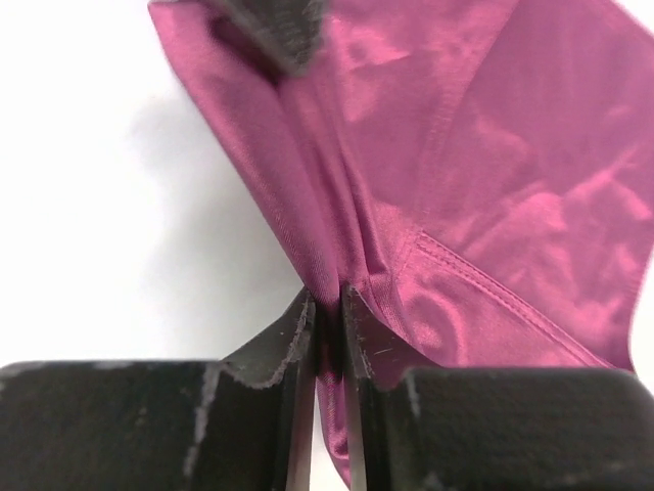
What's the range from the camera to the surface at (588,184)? about 21.9 cm
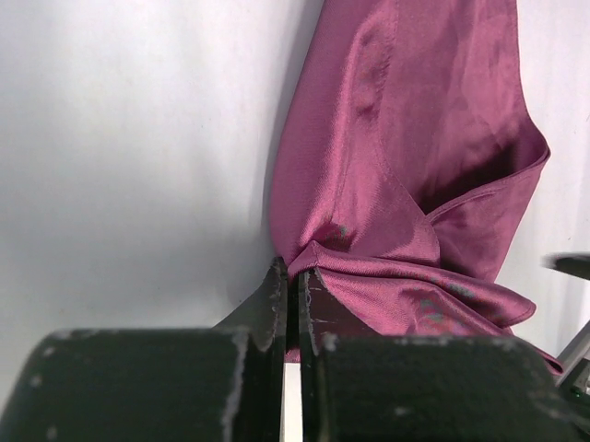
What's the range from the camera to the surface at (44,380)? about 3.2 cm
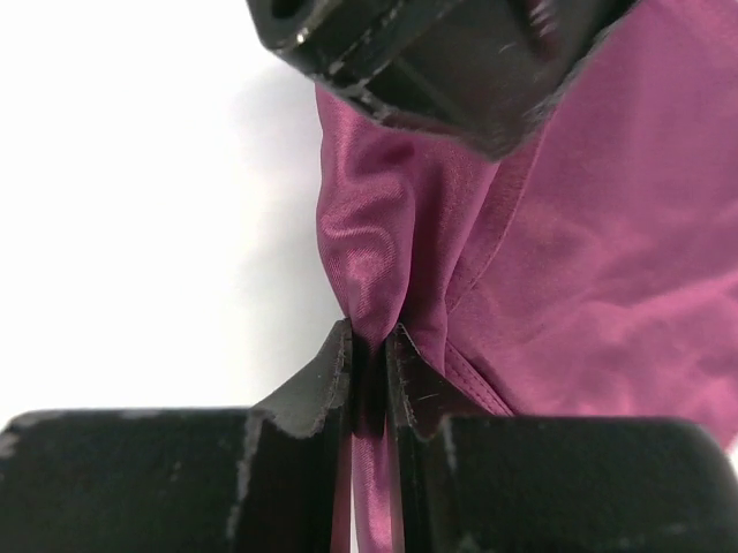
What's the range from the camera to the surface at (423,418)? about 7.4 cm
